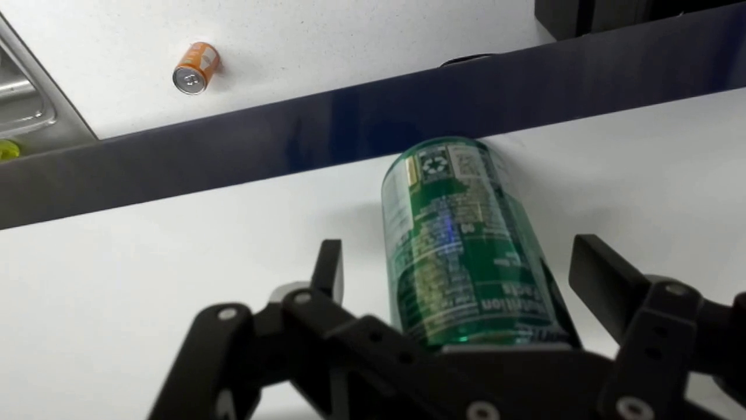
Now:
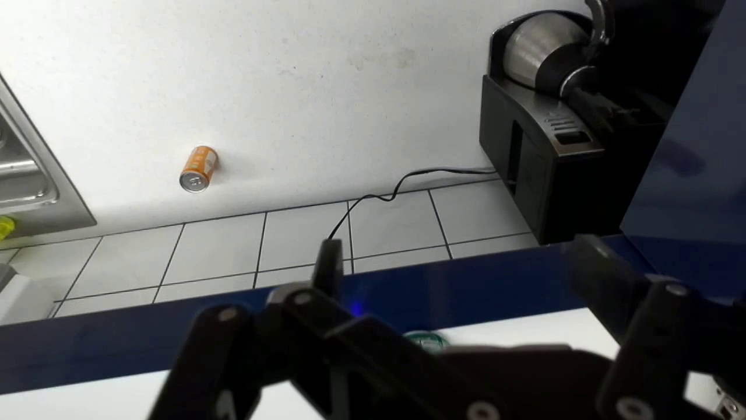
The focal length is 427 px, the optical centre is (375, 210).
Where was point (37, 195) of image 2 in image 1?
[35, 115]
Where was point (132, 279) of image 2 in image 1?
hidden
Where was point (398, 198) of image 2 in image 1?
hidden
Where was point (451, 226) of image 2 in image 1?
hidden
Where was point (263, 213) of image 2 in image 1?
hidden
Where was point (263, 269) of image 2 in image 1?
hidden
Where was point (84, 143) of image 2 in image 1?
[70, 46]
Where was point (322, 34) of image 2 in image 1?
out of view
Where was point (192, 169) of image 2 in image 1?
[185, 64]
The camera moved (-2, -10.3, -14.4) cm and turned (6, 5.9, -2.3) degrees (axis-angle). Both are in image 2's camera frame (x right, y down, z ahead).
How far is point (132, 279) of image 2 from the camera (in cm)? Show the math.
Same point in image 1: hidden, so can't triangulate
Estimated depth ~ 89.7 cm
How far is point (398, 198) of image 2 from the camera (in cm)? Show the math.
Same point in image 1: hidden, so can't triangulate
Estimated depth ~ 102.1 cm
